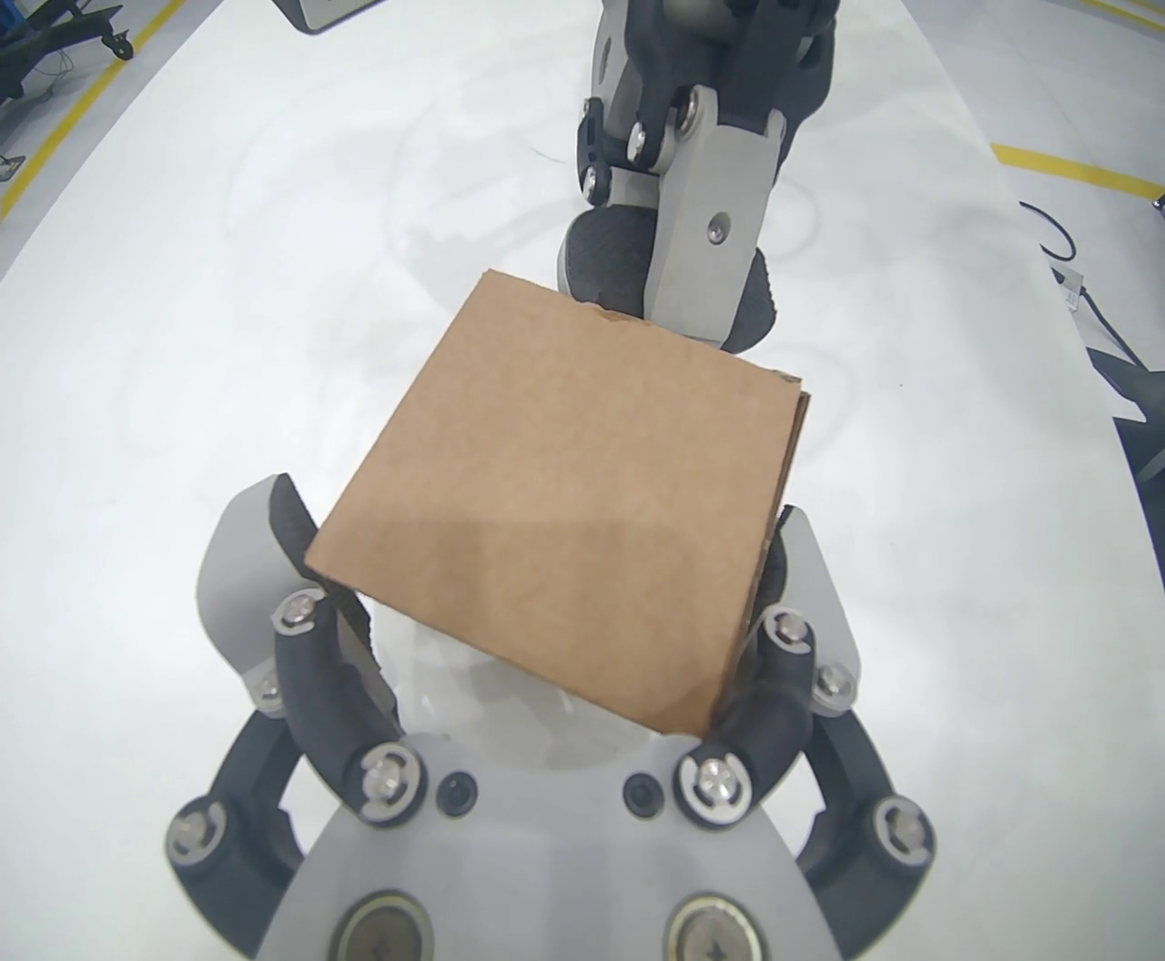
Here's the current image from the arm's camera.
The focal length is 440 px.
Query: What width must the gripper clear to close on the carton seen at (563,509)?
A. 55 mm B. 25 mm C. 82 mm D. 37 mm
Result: C
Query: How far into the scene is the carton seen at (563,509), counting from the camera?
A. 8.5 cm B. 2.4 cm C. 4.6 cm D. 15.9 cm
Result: A
